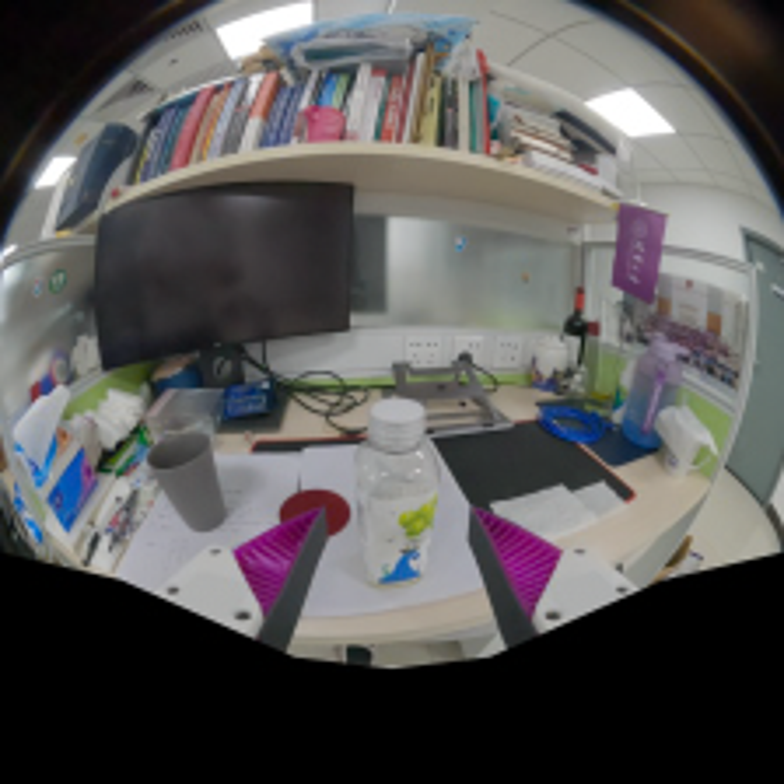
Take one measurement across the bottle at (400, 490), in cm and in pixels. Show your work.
Actual size ≈ 5.1 cm
Endpoints: (358, 490), (435, 490)
Apparent size = 435 − 358 = 77 px
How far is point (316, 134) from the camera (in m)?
0.35
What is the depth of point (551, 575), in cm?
7.6
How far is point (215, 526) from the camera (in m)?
0.29
